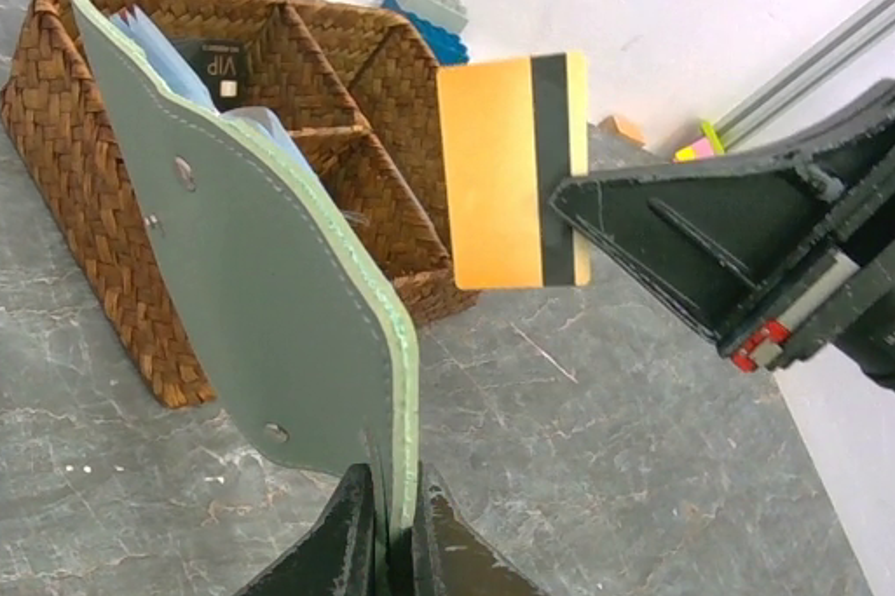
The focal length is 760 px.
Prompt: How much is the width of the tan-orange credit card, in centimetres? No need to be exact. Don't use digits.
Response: Five centimetres.

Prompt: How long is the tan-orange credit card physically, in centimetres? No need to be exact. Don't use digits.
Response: Eight centimetres.

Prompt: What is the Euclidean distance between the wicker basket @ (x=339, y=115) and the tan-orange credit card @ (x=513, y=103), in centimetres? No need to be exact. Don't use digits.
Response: Eighteen centimetres.

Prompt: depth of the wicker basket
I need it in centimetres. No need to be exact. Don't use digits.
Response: Forty-three centimetres.

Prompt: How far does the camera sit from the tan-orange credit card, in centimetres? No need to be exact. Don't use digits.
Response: Twenty-seven centimetres.

